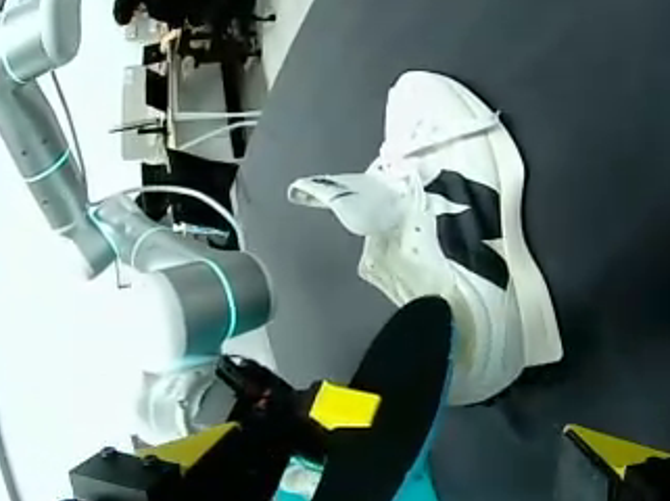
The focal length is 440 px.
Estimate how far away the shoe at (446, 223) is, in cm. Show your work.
Actual size ≈ 21.7 cm
Edge pixels: (384, 145), (553, 360)
Apparent size = √((553 - 384)² + (360 - 145)²) = 273 px
Distance = focal length · actual size / apparent size = 440 · 21.7 / 273 = 35.0 cm
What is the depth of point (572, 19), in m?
0.273
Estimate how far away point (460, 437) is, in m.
0.463
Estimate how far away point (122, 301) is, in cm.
272.4
